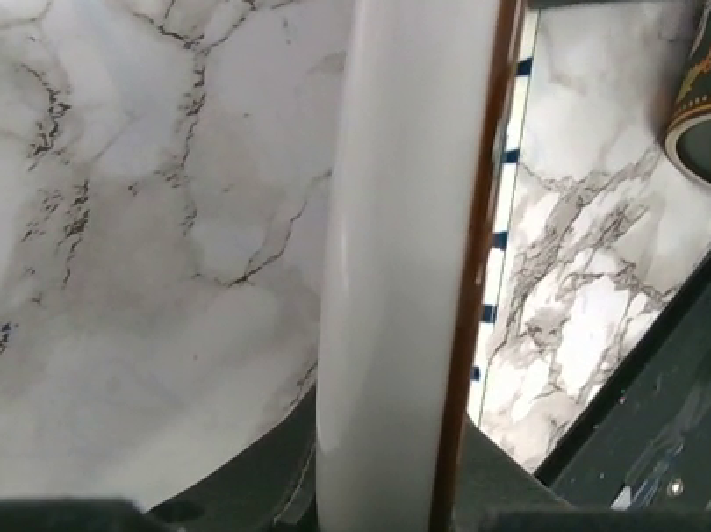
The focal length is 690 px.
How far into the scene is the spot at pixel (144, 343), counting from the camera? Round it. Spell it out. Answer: Eighteen centimetres.
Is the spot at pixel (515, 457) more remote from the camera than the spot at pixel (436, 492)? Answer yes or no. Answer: Yes.
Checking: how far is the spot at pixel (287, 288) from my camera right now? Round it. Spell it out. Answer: Twenty centimetres.
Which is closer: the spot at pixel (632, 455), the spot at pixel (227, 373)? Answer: The spot at pixel (227, 373).
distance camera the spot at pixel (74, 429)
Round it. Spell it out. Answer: Seventeen centimetres.
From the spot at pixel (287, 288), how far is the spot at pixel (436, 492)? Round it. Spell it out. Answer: Thirteen centimetres.
